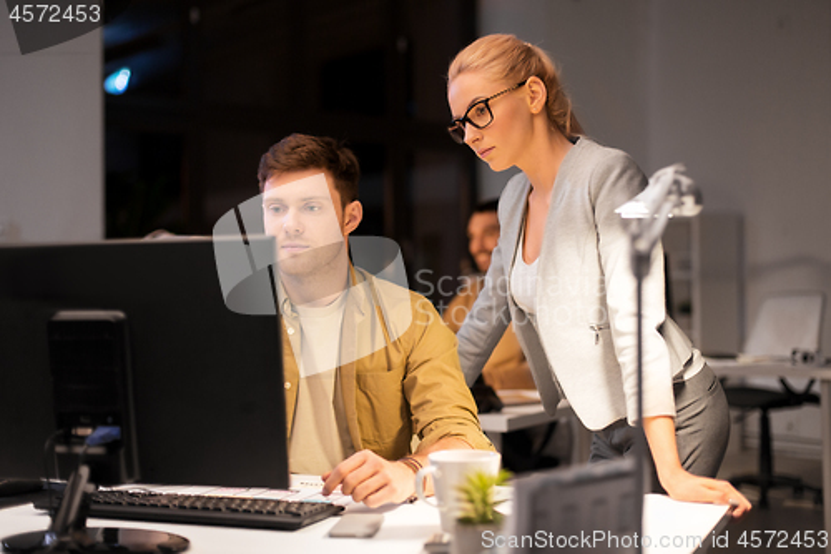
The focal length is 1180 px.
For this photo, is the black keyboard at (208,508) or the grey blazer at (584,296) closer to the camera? black keyboard
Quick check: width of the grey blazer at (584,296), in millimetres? 448
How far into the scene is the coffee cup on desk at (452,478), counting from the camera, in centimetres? 149.1
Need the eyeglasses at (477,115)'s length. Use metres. 0.159
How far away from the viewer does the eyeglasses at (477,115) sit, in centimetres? 200.2
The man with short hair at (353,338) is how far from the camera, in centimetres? 207.4
